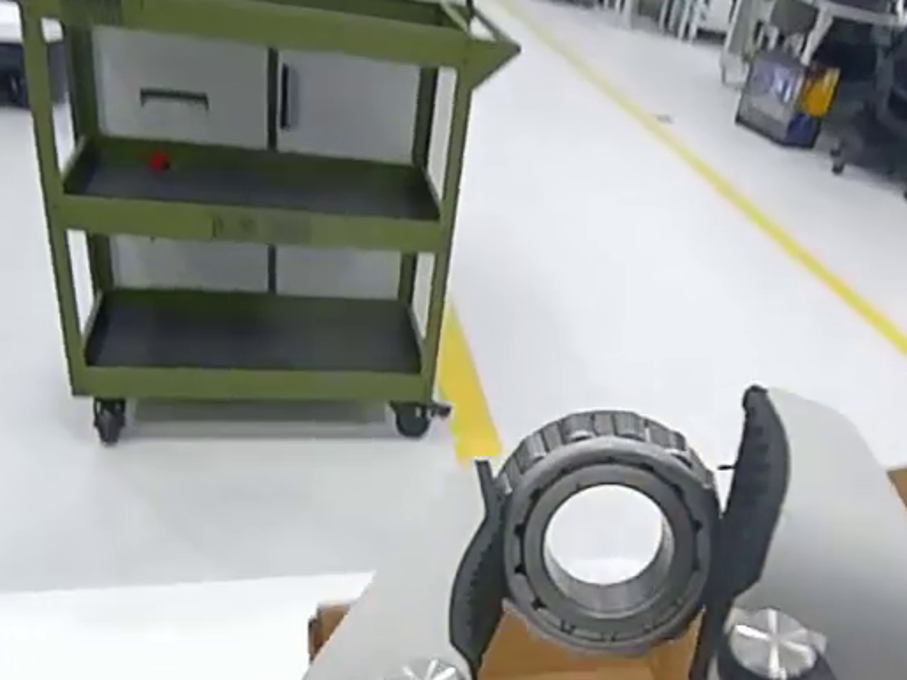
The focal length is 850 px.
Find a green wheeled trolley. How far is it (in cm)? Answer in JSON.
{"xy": [256, 185], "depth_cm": 149.0}
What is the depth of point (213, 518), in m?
1.470
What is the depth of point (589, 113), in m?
3.862
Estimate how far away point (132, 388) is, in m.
1.546
